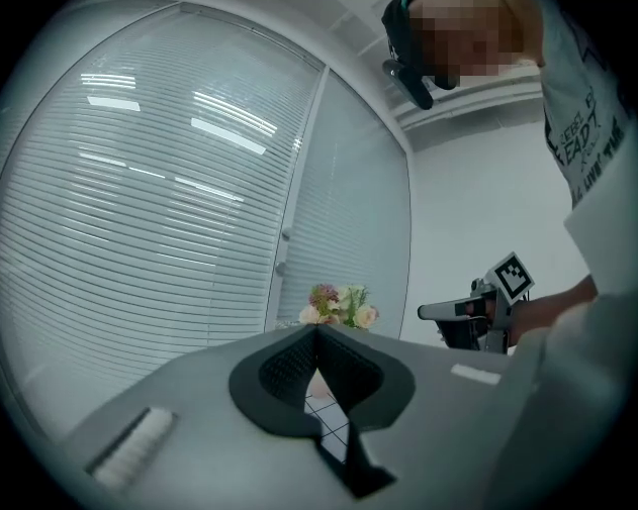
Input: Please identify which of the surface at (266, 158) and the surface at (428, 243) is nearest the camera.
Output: surface at (266, 158)
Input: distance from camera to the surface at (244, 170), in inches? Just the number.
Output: 15.5
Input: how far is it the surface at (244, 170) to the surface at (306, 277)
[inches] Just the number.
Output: 15.8
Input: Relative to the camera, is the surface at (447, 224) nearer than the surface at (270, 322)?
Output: no
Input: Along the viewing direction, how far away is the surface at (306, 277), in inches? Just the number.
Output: 20.9
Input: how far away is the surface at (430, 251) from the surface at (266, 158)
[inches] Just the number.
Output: 53.4
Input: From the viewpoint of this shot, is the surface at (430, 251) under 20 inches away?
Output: no
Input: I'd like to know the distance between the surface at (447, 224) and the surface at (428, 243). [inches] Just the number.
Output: 9.9
